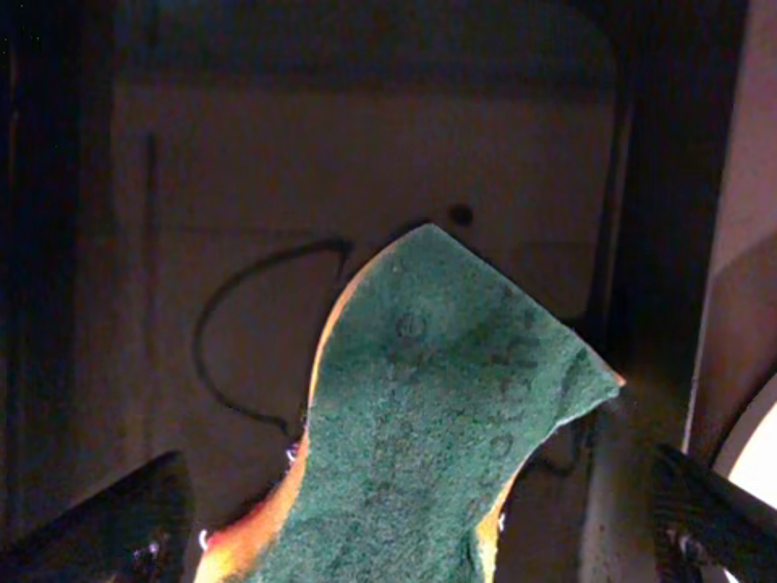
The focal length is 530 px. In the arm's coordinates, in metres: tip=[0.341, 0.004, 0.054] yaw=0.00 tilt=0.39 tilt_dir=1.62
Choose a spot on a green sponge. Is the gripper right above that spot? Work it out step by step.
Green sponge: at (437, 404)
Spot straight below the gripper: (422, 418)
Offset right in the image ≈ 0.004 m
Offset up in the image ≈ 0.004 m
Image right, in the arm's axes = (cos(yaw), sin(yaw)) = (cos(0.00), sin(0.00)) = (1.000, 0.000)
Image up, in the arm's axes = (-sin(yaw), cos(yaw)) = (0.000, 1.000)
Move = offset right × image right + offset up × image up = 0.004 × (1.000, 0.000) + 0.004 × (0.000, 1.000) = (0.004, 0.004) m
New position = tip + move = (0.341, 0.004) + (0.004, 0.004) = (0.345, 0.008) m
Distance to move = √(0.004² + 0.004²) = 0.006 m
Lined up (within 0.02 m)? 0.006 < 0.02, so yes
